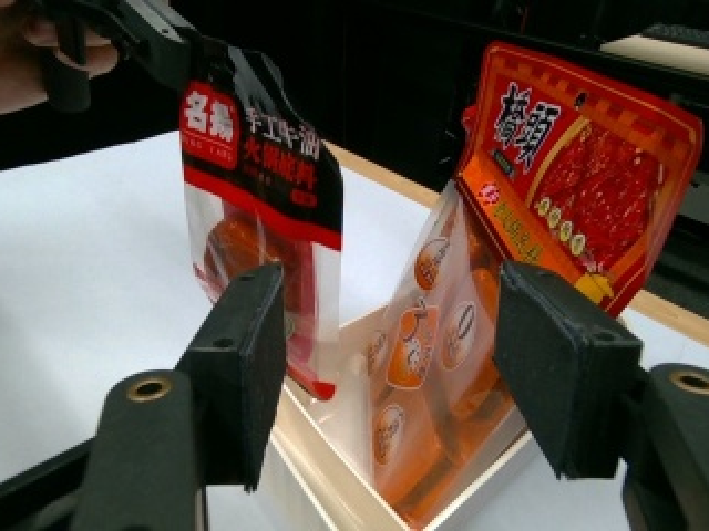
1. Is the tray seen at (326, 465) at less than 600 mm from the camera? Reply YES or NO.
YES
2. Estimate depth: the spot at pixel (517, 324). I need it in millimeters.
Seen from the camera, the spot at pixel (517, 324) lies at a depth of 91 mm.
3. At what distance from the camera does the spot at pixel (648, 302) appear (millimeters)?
From the viewpoint of this photo, the spot at pixel (648, 302) is 502 mm away.
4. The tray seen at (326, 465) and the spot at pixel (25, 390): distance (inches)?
Measured in 3D, the distance from the tray seen at (326, 465) to the spot at pixel (25, 390) is 8.9 in.
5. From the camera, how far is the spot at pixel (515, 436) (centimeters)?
The distance from the camera to the spot at pixel (515, 436) is 22.2 cm.
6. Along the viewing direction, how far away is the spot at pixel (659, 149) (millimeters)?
The distance between the lens and the spot at pixel (659, 149) is 157 mm.
